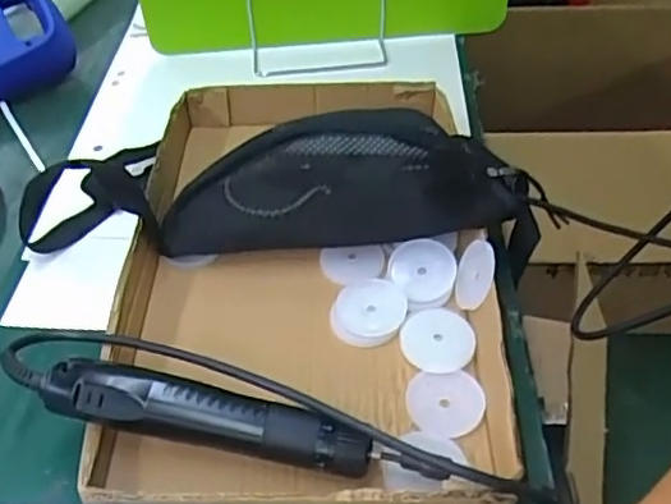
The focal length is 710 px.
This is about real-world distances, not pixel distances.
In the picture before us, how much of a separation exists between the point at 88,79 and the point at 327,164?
0.39 meters

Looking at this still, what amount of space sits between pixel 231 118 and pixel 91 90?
0.723 feet

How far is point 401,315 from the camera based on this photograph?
0.52m

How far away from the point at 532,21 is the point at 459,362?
35.73 inches

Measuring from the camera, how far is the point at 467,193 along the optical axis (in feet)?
1.76

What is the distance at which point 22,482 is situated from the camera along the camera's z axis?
0.45m

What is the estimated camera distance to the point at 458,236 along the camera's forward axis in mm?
544

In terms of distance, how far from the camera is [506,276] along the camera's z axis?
57.2 centimetres

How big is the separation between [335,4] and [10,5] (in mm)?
438

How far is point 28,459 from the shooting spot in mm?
454

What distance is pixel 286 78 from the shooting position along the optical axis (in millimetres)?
765

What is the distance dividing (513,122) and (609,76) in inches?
7.93

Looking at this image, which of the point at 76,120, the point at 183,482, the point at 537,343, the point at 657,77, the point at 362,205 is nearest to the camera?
the point at 183,482

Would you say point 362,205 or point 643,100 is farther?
point 643,100

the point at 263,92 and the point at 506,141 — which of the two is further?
the point at 506,141

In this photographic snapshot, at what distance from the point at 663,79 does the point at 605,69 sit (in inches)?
5.42

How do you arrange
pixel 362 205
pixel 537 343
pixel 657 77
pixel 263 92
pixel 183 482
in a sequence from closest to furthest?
pixel 183 482, pixel 362 205, pixel 263 92, pixel 537 343, pixel 657 77

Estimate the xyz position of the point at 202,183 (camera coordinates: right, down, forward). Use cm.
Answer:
(-10.4, -5.4, 55.8)

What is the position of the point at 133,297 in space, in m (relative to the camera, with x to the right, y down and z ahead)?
(-0.145, 0.033, 0.512)

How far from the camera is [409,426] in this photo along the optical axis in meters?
0.47

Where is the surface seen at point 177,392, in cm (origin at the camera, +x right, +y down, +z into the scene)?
(-9.6, 8.5, 43.1)

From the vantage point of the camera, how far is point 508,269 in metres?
0.57

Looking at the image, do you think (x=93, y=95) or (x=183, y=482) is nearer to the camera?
(x=183, y=482)
